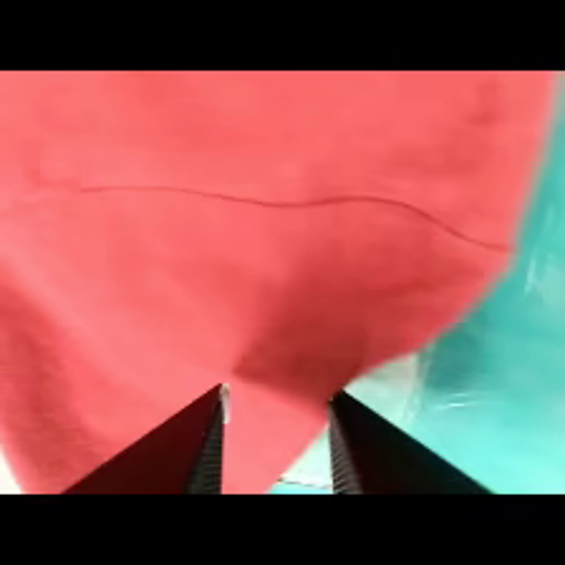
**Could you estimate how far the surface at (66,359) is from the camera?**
About 19.2 cm

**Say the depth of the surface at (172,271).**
About 16.0 cm

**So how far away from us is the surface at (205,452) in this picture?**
About 13.0 cm

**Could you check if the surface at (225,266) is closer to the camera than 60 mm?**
No

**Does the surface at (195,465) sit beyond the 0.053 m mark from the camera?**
Yes

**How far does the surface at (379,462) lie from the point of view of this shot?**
About 12.0 cm

